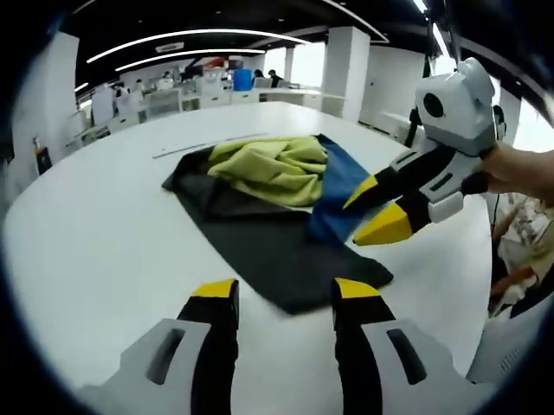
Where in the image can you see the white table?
(96, 225)

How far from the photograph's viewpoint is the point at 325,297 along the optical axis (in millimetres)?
127

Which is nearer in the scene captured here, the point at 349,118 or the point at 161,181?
the point at 161,181

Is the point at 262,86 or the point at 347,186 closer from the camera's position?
the point at 347,186

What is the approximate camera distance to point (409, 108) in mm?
3315

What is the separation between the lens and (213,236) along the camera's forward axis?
0.559ft

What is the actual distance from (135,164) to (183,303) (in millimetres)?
336

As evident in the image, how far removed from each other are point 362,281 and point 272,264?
80 millimetres

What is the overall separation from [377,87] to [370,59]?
93.9 centimetres

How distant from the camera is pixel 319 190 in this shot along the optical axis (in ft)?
0.743

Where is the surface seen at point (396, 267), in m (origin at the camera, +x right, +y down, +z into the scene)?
(0.112, 0.065, 0.152)

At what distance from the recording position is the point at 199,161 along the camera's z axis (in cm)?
23.8

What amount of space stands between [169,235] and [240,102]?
7.785 ft

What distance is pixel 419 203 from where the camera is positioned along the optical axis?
112mm

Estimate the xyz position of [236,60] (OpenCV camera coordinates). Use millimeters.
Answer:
(-1396, -4114, 3985)

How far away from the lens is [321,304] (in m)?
0.123

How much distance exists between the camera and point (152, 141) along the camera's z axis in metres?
0.398

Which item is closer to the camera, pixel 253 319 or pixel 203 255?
pixel 253 319

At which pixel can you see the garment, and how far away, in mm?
[277,208], 204 mm
